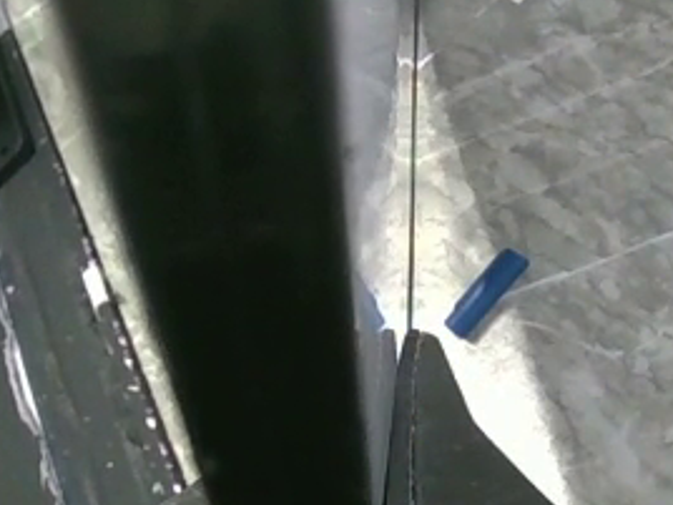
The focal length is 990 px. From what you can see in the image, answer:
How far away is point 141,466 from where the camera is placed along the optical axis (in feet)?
1.553

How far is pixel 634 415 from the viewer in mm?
350

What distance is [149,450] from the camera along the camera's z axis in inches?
18.69

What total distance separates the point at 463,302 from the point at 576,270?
48mm

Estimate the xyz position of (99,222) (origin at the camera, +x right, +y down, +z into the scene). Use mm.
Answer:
(-130, -17, 558)

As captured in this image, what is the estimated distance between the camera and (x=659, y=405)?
346 mm

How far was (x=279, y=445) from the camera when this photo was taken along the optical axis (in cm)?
6.4

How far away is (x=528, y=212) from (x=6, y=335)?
0.308 metres

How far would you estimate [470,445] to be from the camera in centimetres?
9.8

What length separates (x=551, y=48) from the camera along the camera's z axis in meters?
0.425

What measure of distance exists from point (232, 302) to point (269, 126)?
0.036 feet

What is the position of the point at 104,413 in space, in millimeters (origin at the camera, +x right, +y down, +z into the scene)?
(-113, 79, 499)

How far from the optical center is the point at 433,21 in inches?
18.42

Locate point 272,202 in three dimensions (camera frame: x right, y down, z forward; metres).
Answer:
(-0.004, -0.003, 0.057)

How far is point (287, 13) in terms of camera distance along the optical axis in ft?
0.174
